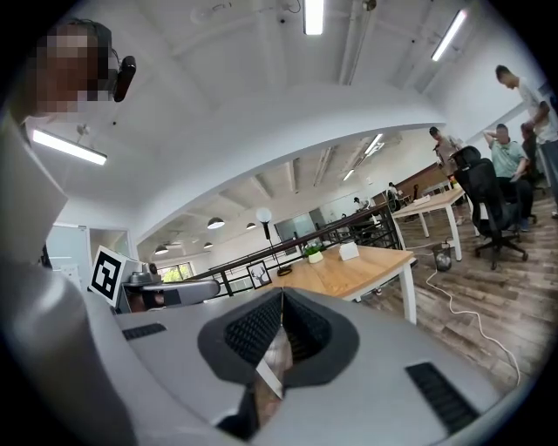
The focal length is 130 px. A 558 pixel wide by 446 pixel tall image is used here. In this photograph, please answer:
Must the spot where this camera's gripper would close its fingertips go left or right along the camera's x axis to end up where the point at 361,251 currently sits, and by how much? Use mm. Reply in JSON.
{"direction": "right", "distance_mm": 615}

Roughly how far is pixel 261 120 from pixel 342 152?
4.015 metres

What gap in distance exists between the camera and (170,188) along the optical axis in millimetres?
1969

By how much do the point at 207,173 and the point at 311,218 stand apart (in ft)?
19.675

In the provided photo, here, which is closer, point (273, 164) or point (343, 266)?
point (343, 266)

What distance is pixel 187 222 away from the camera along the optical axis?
534.8 cm

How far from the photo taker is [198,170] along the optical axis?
6.251 feet

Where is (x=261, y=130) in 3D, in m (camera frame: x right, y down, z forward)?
(-0.307, -1.488, 1.834)

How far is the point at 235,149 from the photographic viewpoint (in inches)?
72.96

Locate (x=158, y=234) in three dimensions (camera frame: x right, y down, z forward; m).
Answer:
(-5.329, 0.493, 4.476)

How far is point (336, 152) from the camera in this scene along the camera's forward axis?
4.550 metres

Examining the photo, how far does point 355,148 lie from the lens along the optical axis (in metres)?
4.471

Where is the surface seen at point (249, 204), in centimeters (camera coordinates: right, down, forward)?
(-167.7, -102.1, 686.6)

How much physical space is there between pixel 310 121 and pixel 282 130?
498 millimetres

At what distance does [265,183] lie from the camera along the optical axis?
5.792 meters

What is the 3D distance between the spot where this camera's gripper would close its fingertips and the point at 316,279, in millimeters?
757

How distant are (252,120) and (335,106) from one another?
1.473m

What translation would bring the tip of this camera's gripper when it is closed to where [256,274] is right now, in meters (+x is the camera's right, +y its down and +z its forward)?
(-0.190, 0.363, 0.906)

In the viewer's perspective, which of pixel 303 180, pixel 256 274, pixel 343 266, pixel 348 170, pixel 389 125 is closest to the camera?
pixel 343 266

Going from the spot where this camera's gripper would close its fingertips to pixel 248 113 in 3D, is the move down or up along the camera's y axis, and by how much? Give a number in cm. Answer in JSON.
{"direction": "up", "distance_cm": 195.3}

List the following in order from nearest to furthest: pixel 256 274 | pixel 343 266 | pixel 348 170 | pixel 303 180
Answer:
pixel 343 266 → pixel 256 274 → pixel 348 170 → pixel 303 180

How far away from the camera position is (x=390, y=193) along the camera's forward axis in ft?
14.197

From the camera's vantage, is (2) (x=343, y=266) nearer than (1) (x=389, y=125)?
Yes

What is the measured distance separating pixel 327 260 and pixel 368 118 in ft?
8.253

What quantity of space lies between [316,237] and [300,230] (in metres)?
5.553

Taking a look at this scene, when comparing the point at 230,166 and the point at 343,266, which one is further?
the point at 230,166

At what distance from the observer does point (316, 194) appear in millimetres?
6998
